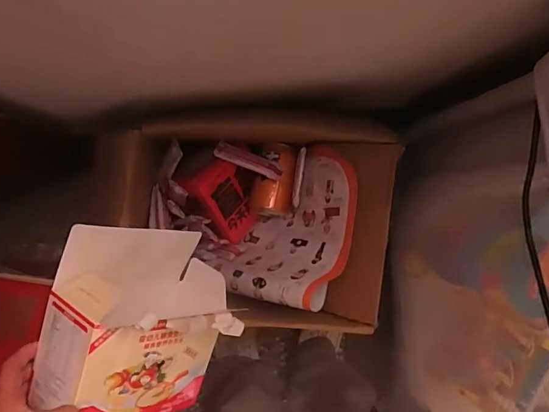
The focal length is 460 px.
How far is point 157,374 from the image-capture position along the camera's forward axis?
465 mm

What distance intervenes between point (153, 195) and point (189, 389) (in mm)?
335

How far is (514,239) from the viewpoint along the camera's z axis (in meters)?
0.685

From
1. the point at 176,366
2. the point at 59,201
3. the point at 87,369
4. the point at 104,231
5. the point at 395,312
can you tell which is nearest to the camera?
the point at 87,369

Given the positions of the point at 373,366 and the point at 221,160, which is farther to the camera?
the point at 373,366

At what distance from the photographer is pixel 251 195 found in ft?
2.538

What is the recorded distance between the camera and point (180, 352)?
480mm

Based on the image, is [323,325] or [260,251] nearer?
[323,325]

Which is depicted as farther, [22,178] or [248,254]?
[22,178]

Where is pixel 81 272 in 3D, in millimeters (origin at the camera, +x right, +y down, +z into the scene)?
(-183, 63, 432)

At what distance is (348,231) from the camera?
2.064 feet

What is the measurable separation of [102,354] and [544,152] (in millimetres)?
417

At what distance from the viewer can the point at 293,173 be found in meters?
0.752

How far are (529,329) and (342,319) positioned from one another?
43.1 cm

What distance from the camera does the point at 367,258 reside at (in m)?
0.642

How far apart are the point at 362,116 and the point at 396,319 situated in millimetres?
420

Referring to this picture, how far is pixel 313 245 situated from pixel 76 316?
0.369 meters

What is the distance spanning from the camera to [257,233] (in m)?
0.779

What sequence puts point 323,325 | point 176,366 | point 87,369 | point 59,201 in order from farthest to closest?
point 59,201 → point 323,325 → point 176,366 → point 87,369

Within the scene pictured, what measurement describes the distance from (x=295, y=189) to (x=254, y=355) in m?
0.368

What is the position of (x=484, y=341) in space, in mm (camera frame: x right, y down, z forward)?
(403, 262, 918)

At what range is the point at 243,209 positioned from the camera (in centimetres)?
77.1

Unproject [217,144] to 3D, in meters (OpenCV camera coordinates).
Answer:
(-0.091, -0.097, 0.733)
